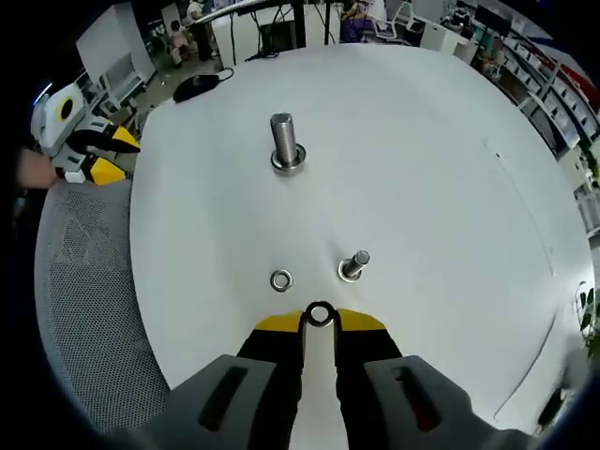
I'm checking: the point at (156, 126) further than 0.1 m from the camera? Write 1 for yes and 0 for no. 1
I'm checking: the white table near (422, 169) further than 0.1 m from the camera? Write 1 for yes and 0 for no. 1
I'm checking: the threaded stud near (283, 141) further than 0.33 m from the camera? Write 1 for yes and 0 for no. 0
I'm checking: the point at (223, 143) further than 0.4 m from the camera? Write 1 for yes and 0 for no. 0
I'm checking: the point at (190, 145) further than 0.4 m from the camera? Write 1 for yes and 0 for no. 0
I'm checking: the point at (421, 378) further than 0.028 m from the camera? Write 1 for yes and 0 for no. 1
